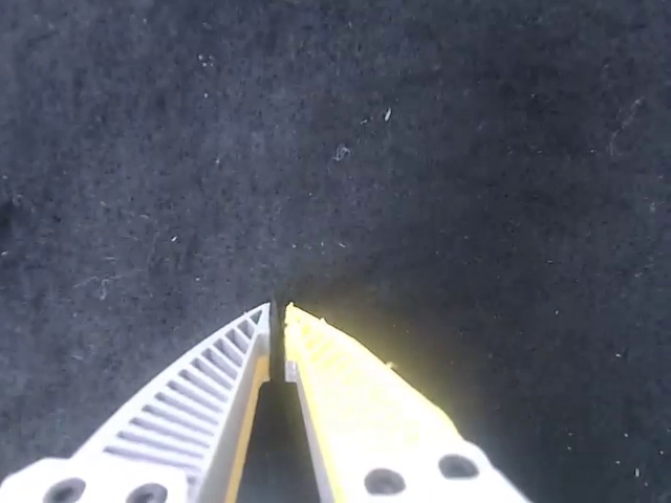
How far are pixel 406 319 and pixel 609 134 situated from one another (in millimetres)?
80

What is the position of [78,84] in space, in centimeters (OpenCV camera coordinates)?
(-6.4, -4.2, 12.6)

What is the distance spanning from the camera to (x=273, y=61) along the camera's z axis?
131 millimetres

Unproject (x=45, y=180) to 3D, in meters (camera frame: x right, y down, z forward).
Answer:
(-0.072, -0.017, 0.124)

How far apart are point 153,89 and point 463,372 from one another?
0.114 m

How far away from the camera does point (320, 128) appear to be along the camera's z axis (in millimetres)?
131

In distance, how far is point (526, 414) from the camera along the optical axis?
0.134 metres

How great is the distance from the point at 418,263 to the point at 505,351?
0.035 metres

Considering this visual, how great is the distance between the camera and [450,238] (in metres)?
0.134

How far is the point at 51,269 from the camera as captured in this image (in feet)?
0.406

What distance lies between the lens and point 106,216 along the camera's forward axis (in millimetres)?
125

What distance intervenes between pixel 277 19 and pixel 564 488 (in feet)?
0.505

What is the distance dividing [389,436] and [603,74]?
4.84 inches

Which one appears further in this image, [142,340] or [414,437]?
[142,340]

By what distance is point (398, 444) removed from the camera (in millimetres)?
79

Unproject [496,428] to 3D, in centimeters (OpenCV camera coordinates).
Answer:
(4.8, 5.1, 13.3)

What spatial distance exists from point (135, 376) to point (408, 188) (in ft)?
0.292

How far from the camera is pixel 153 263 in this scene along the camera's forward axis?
4.96 inches

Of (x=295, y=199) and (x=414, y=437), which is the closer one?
(x=414, y=437)

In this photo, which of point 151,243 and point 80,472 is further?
point 151,243

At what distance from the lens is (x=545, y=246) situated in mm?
136
